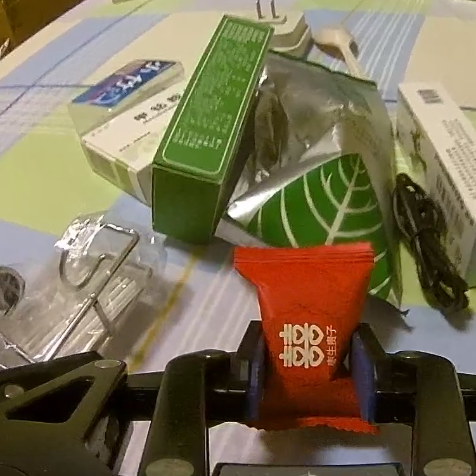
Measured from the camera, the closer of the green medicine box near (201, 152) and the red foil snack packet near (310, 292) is the red foil snack packet.
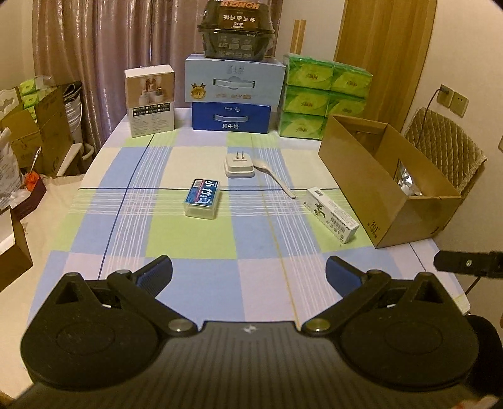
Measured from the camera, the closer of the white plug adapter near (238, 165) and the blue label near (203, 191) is the blue label.
